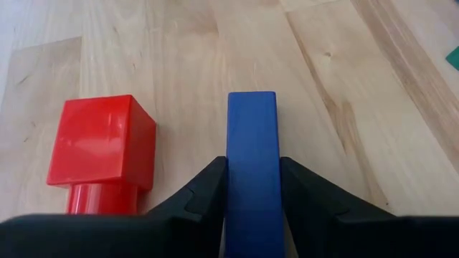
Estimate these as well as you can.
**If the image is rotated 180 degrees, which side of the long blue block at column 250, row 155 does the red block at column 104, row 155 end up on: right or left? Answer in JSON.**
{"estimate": "right"}

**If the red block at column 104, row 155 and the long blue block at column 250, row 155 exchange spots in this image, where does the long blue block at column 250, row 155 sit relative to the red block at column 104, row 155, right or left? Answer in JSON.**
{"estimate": "left"}

